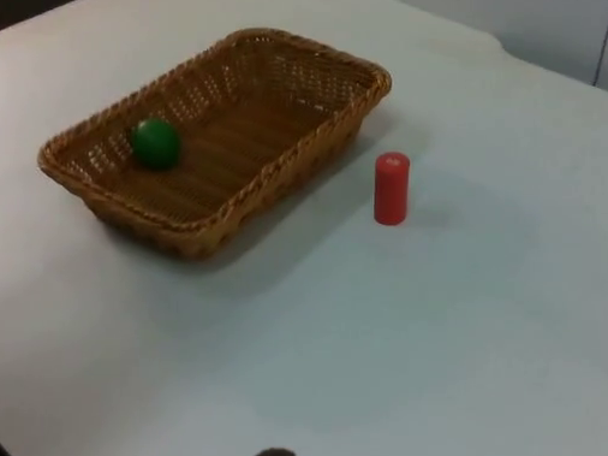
1. Suppose someone mistakenly exchanged the positions of the cylinder at 391,189 and the ball. Would the cylinder at 391,189 end up on the left or right of the ball from this camera's view?
left
2. Along the image's horizontal, which way should someone push the ball to move it toward the cylinder at 391,189, left or right?
right
